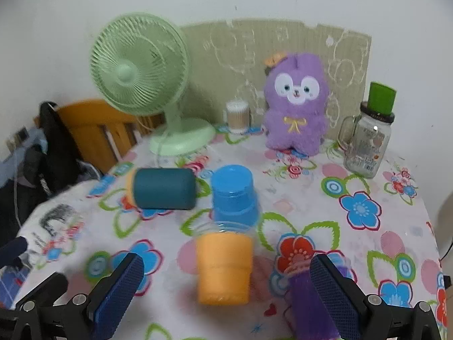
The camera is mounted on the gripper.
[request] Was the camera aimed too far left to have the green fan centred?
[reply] No.
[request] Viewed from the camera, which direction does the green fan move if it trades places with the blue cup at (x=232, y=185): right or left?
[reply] Right.
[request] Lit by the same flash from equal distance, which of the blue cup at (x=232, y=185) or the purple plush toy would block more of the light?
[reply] The purple plush toy.
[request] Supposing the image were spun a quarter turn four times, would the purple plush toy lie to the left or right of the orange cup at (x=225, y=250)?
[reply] Right.
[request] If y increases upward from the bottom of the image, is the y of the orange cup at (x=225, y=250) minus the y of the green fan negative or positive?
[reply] Negative.
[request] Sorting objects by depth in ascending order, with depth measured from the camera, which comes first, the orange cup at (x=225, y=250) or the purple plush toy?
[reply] The orange cup.
